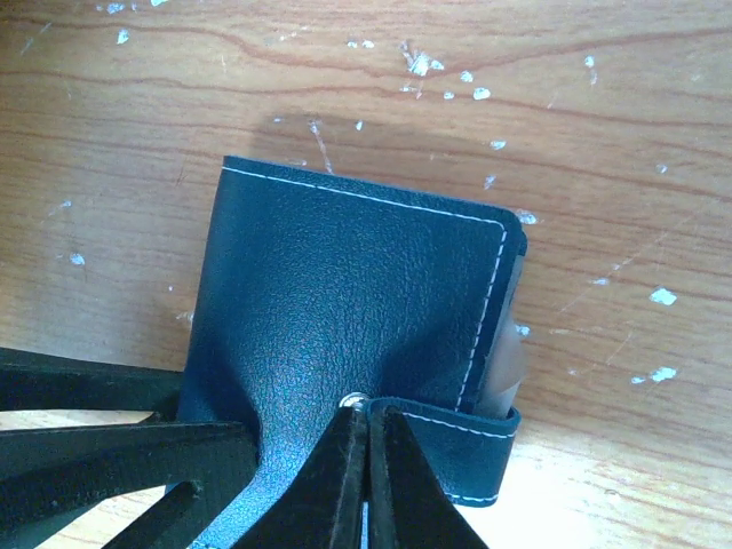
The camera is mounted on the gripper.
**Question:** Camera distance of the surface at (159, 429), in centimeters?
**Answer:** 9.5 centimetres

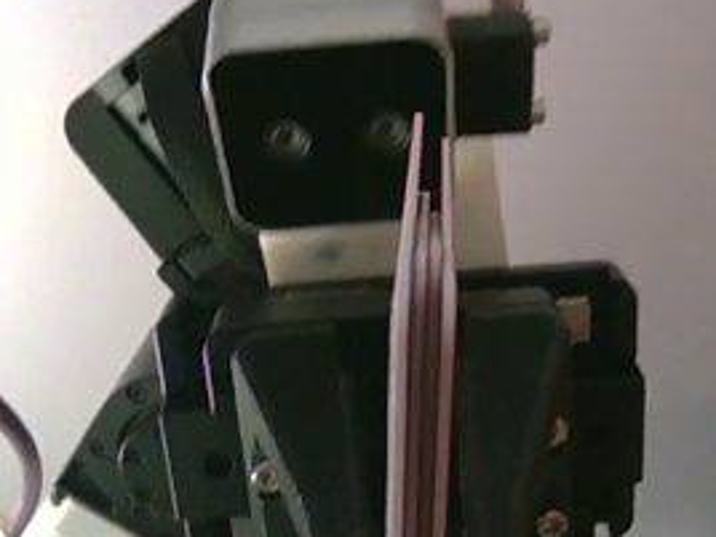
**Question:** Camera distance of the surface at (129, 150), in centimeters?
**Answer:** 27.6 centimetres

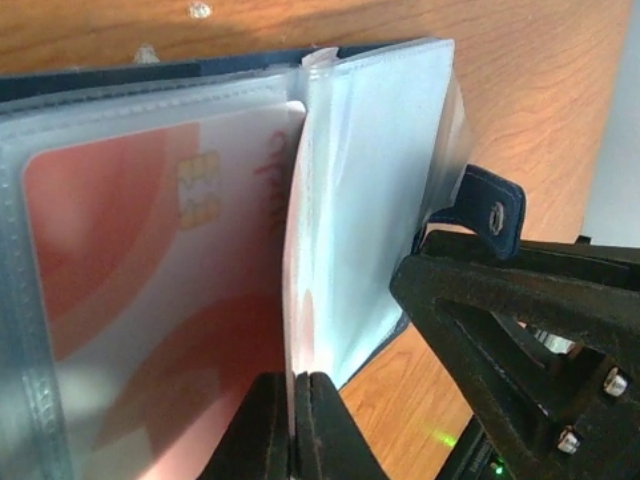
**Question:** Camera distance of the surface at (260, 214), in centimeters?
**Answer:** 9.6 centimetres

